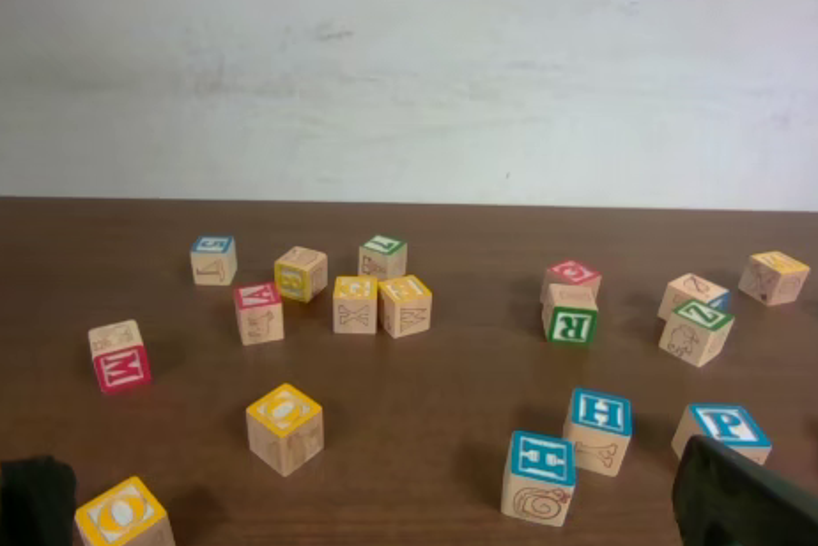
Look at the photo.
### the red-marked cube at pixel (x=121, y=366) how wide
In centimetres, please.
2.9

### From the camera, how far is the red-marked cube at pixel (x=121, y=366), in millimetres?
359

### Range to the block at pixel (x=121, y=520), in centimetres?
24.8

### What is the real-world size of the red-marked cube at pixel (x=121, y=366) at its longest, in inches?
1.6

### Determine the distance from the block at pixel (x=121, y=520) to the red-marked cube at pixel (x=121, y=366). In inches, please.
5.1

